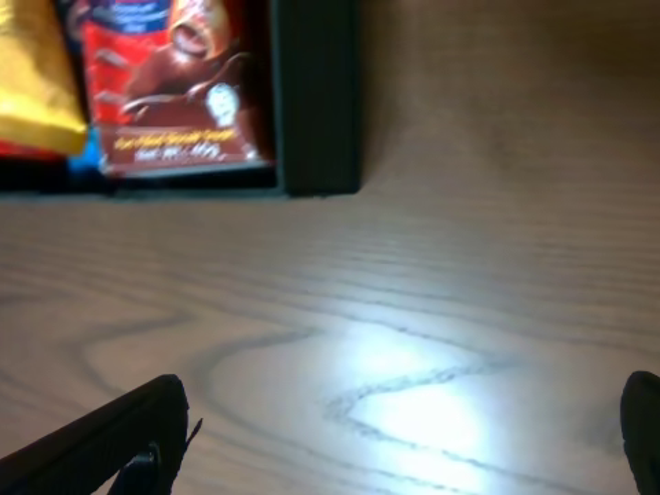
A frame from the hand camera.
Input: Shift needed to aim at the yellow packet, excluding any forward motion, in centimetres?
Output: 15.2 left, 4.9 up
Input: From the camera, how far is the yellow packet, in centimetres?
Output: 17.8
